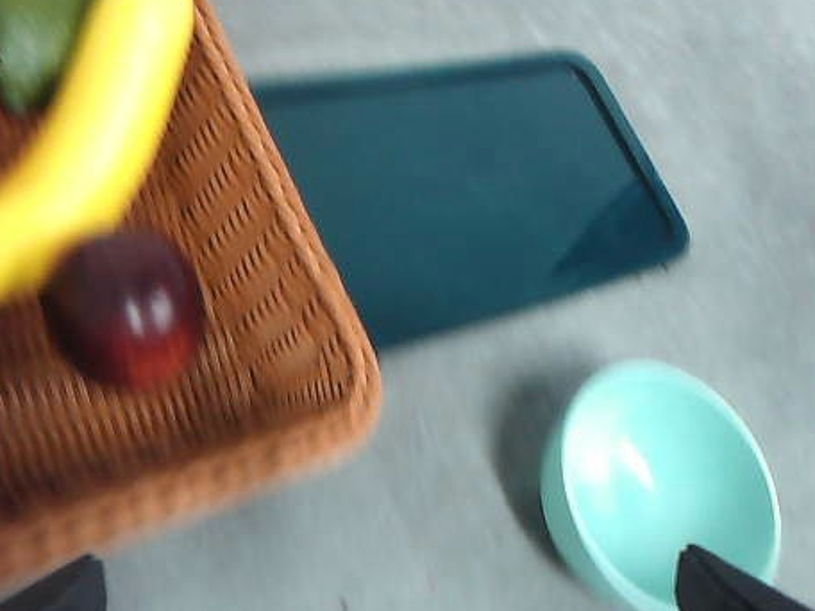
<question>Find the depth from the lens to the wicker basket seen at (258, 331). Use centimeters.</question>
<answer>Maybe 36.7 centimeters.</answer>
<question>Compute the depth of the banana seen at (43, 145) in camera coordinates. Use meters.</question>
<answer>Close to 0.334 meters.</answer>
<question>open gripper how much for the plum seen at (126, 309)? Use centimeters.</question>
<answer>I'd put it at 5.8 centimeters.</answer>
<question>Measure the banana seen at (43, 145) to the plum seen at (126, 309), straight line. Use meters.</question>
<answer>My estimate is 0.090 meters.</answer>
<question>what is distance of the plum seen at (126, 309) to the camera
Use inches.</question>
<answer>Maybe 11.8 inches.</answer>
